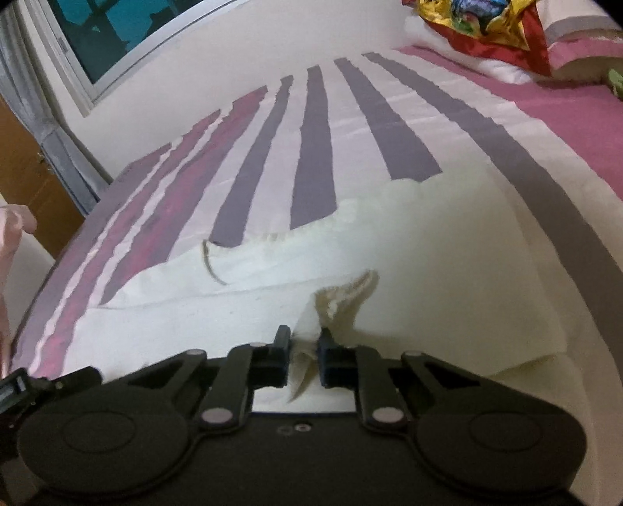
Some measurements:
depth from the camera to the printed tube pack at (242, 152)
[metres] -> I don't see any printed tube pack in this image.
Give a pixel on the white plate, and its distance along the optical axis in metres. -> I'd need a view that shows the white plate, and this one doesn't.
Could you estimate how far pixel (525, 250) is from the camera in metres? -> approx. 0.151 m
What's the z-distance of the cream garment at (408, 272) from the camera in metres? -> approx. 0.181 m
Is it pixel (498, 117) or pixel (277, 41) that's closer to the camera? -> pixel (498, 117)
